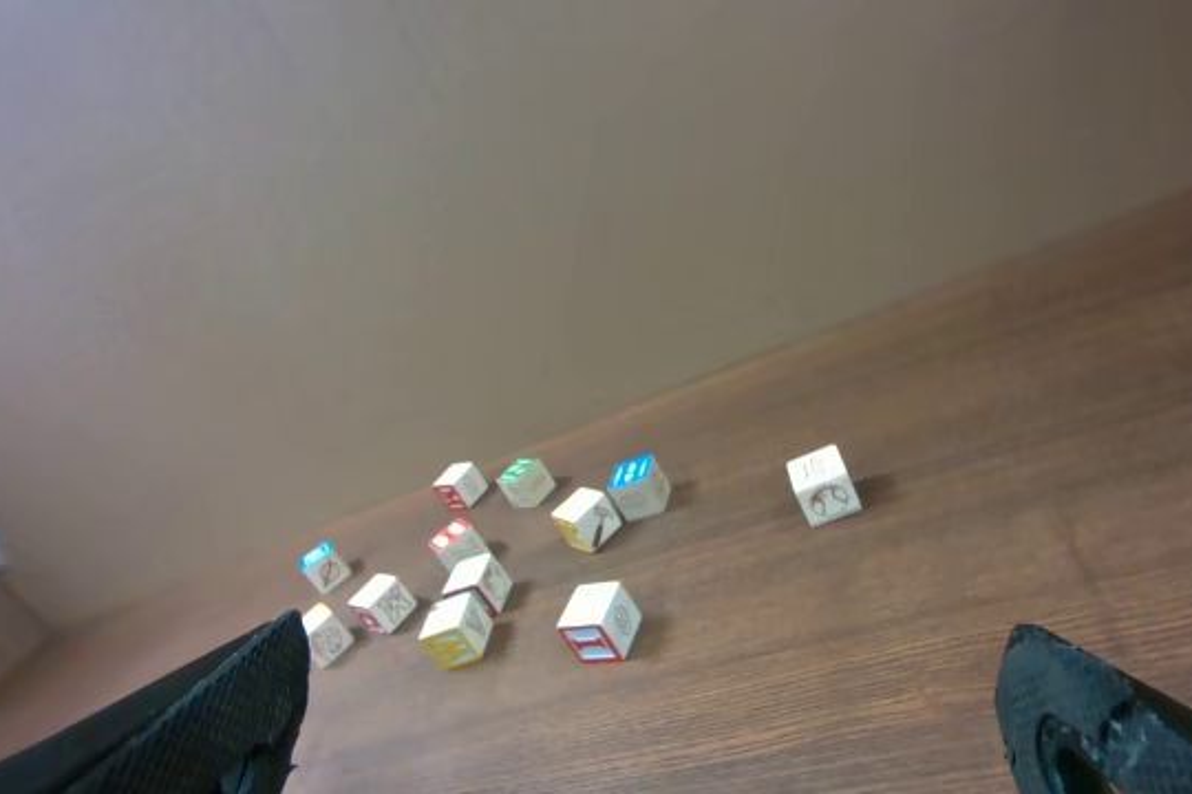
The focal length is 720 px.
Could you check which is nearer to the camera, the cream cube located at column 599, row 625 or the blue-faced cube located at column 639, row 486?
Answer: the cream cube
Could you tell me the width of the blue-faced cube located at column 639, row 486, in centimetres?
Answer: approx. 3.7 cm
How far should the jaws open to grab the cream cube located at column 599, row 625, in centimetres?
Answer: approx. 4.0 cm
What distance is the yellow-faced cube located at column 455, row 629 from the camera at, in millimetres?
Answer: approx. 423 mm
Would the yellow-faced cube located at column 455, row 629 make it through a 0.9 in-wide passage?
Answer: no
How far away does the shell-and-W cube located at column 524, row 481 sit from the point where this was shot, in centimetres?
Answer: approx. 56.9 cm
